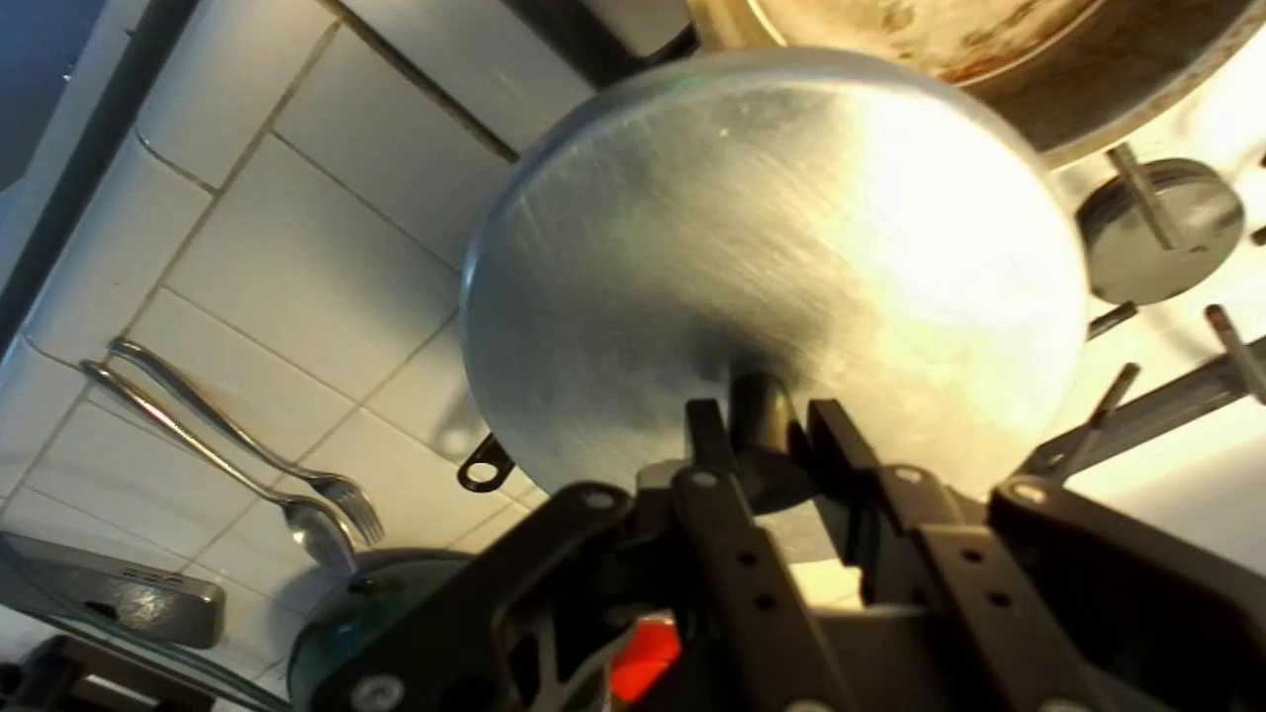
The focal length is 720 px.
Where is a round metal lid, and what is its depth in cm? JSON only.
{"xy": [779, 216], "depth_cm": 15.2}
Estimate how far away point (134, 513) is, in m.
0.474
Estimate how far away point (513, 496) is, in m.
0.447
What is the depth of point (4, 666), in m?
0.586
